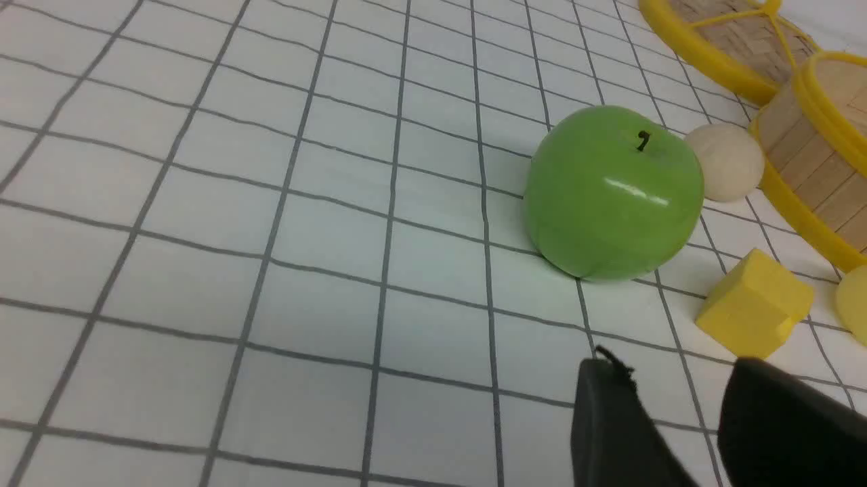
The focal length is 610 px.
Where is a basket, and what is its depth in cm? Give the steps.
Location: (808, 127)
Opposite edges: (809, 59), (809, 241)
Span in the image = 241 - 59 = 182 px
Real span ~ 12.4 cm
Depth = focal length * real span / span in the image = 610 * 12.4 / 182 = 41.6 cm
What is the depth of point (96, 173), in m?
0.234
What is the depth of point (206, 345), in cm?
20.1
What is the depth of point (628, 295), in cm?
28.9
